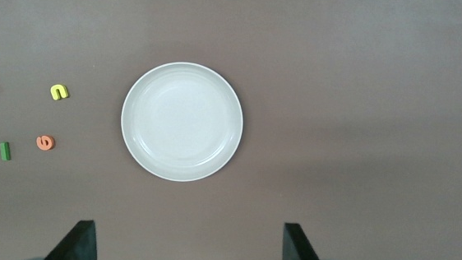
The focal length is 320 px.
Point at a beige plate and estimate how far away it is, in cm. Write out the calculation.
Location: (182, 122)
Opposite edges: (121, 121), (243, 121)
Size in pixels = 243 − 121 = 122 px
Real size ≈ 20.0 cm
Depth = focal length × real size ÷ size in pixels = 320 × 20.0 ÷ 122 = 52.5 cm
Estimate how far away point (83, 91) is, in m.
0.54
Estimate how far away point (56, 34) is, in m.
0.52
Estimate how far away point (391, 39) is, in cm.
52.6
